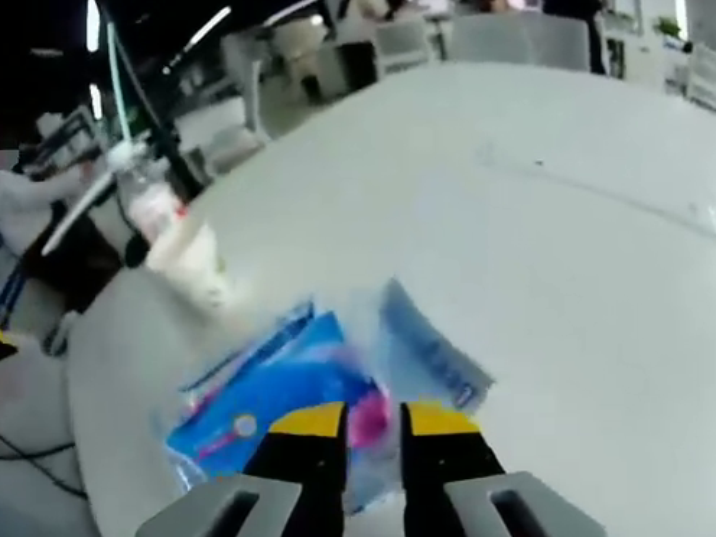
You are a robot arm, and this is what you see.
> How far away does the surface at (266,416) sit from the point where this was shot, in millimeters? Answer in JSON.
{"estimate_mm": 152}
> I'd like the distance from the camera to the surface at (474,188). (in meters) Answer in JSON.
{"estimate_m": 0.280}
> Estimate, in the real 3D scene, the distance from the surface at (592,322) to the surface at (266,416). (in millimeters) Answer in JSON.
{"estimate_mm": 207}
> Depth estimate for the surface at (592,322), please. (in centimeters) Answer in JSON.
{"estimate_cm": 15.2}
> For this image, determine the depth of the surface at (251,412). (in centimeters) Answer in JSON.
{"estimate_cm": 15.2}
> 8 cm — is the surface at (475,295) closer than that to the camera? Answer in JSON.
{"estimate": false}
